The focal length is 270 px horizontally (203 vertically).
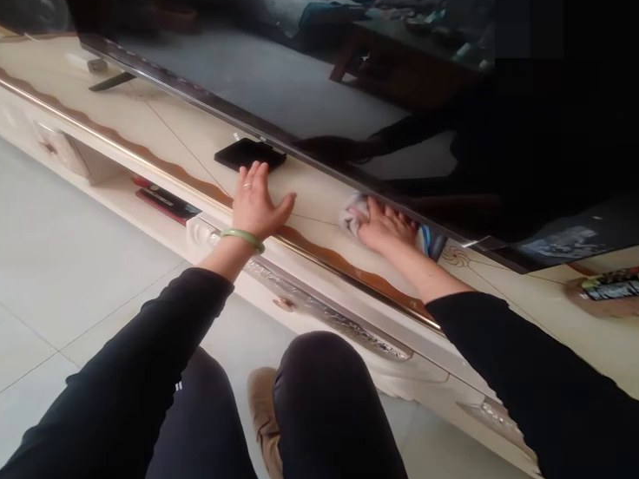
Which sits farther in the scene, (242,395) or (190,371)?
(242,395)

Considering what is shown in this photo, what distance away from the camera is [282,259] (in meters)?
0.46

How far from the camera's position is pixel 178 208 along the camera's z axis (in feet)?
2.19

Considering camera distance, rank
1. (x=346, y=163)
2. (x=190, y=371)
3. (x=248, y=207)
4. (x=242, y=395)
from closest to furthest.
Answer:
(x=248, y=207)
(x=190, y=371)
(x=346, y=163)
(x=242, y=395)

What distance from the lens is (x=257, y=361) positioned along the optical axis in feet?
2.32

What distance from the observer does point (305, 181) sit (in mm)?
490

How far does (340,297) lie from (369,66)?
7.370 ft

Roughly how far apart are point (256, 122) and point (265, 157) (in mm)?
159

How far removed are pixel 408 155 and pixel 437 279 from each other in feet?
1.58

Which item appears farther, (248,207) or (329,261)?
(329,261)

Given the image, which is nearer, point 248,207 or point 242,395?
point 248,207

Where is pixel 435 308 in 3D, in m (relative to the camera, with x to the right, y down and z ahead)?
(0.131, 0.107, 0.364)

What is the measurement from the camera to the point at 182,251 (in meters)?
0.63

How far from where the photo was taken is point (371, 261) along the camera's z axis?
17.38 inches

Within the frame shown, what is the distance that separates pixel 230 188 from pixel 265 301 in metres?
0.37

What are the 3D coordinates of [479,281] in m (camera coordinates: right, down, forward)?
(0.258, 0.090, 0.529)

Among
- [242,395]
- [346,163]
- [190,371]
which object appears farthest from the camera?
[242,395]

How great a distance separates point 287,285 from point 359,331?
0.560 ft

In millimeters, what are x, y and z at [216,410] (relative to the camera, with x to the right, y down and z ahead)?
(-161, 352, 416)

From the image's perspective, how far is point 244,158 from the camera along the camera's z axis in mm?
458

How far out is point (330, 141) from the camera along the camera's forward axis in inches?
21.11

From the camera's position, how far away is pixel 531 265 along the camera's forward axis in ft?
2.02

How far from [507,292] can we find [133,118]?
2.552 feet
